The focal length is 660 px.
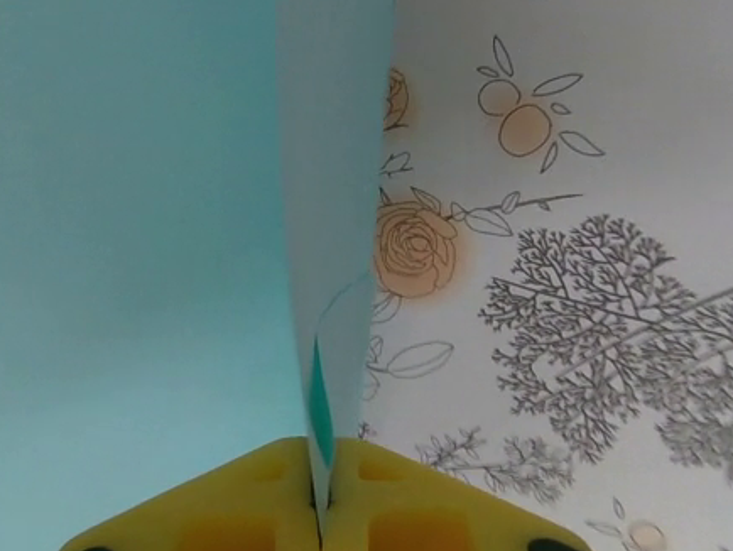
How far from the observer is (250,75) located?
18.0cm

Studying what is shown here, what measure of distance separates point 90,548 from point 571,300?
0.127 m

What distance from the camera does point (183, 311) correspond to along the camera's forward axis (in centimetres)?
18.5

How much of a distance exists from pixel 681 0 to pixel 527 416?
103 millimetres

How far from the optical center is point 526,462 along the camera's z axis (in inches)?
6.99

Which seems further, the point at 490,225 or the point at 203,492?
the point at 490,225

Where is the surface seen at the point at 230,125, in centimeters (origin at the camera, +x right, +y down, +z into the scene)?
(-3.9, -4.2, 18.2)

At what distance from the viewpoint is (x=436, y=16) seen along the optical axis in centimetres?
16.1

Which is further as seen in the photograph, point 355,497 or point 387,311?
point 387,311

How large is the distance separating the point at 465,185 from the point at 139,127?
0.092 m

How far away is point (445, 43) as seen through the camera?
0.162m

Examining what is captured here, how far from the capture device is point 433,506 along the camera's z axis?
74mm

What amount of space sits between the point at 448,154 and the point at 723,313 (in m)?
0.071

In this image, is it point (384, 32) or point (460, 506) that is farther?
point (384, 32)

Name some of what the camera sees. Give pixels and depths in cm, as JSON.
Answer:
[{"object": "teal sheet", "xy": [83, 161], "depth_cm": 18.2}]

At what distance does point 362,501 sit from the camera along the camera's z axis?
74 millimetres

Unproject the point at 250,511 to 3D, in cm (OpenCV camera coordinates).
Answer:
(-1.3, 2.5, 7.2)

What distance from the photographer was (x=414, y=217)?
175 millimetres
